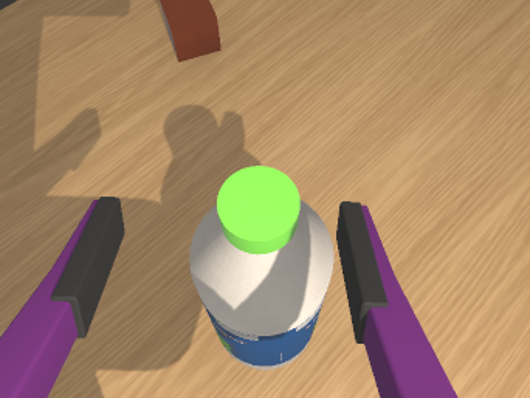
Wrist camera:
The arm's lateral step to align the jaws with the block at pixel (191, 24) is 2.0 inches left.
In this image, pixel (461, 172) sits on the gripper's right.
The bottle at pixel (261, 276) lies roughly 1.8 inches from the fingertips.
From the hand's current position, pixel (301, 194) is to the right.
